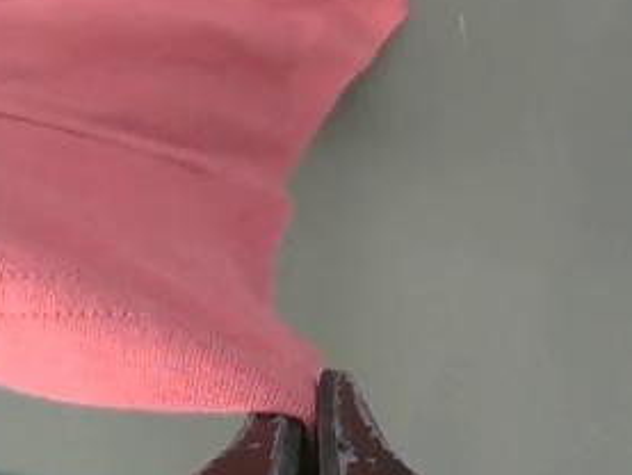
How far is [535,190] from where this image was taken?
0.383 m

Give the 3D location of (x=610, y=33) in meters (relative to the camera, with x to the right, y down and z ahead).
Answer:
(0.123, -0.085, 0.366)

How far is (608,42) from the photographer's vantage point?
36.7 cm

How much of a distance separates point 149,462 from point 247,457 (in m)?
0.364

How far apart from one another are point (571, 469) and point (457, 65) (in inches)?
7.32

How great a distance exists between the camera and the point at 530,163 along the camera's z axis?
381mm

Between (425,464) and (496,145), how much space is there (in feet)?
1.015

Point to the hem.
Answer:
(62,318)

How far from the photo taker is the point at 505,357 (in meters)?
0.397

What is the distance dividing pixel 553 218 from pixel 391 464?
30.9 cm

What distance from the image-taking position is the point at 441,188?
390mm

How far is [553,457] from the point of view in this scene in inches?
15.74

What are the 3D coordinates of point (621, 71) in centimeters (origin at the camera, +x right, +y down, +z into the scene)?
(12.8, -6.9, 36.8)

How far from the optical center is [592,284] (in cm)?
38.4

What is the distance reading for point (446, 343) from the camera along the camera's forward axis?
0.401 meters
